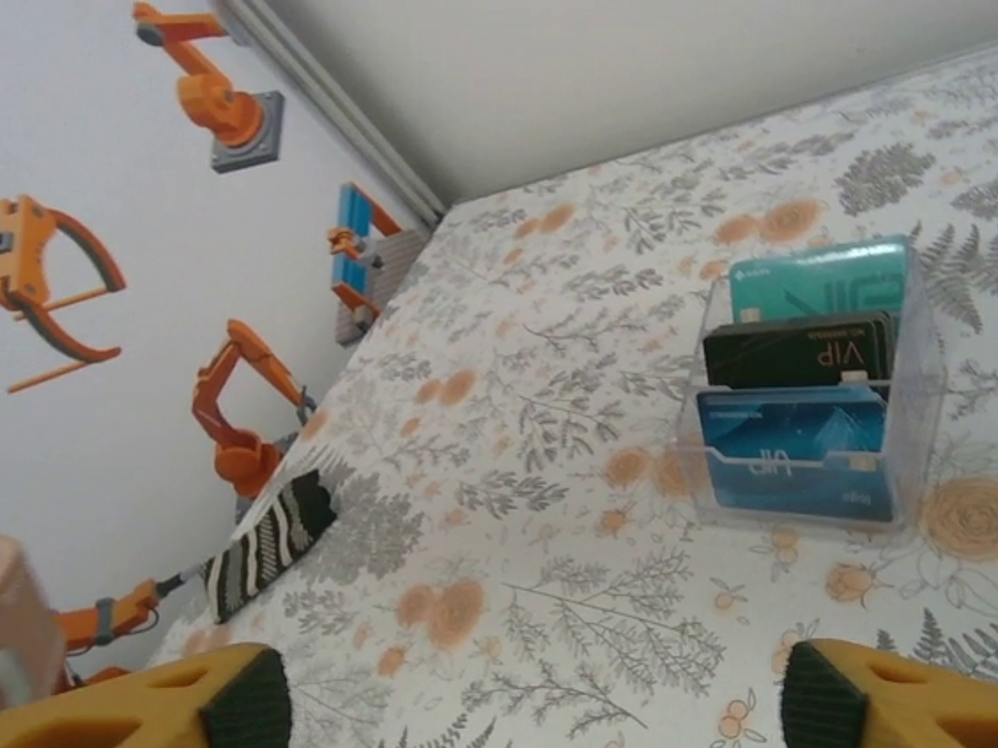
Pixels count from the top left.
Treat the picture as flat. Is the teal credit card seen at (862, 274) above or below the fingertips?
above
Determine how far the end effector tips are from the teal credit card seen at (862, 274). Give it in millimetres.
290 millimeters
